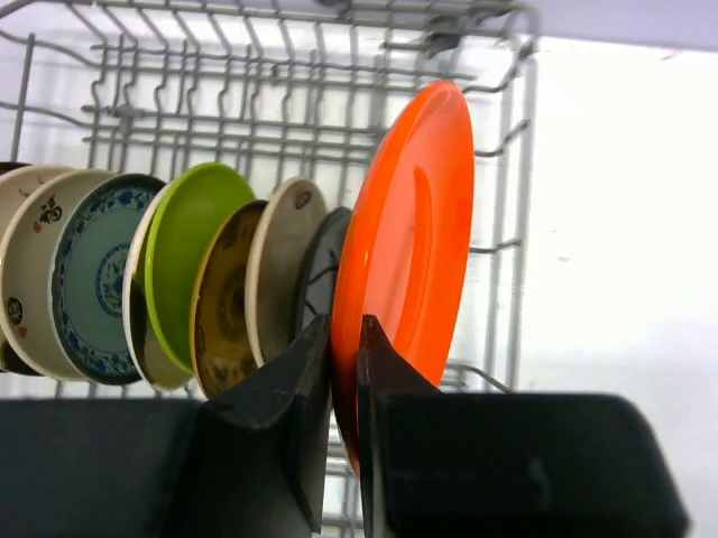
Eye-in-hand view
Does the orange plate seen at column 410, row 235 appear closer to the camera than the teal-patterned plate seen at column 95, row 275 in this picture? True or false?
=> True.
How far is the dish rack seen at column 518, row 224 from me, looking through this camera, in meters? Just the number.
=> 0.382
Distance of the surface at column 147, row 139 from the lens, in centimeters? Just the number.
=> 39.2
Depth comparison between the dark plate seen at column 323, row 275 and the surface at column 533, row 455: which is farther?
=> dark plate seen at column 323, row 275
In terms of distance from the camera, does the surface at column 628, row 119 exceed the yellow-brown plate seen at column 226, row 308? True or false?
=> True.
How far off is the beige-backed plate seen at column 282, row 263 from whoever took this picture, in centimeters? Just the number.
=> 28.3
